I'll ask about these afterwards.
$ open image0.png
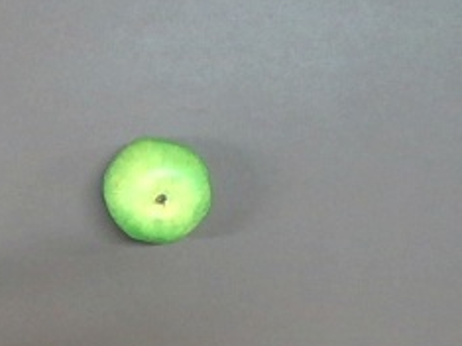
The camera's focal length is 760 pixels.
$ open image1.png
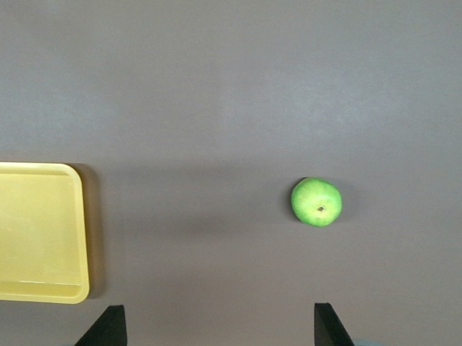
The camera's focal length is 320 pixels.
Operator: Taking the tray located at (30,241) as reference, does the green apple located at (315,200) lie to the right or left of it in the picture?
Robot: right
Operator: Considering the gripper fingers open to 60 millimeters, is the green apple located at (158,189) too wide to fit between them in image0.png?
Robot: yes
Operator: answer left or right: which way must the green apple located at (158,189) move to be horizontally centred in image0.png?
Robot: right
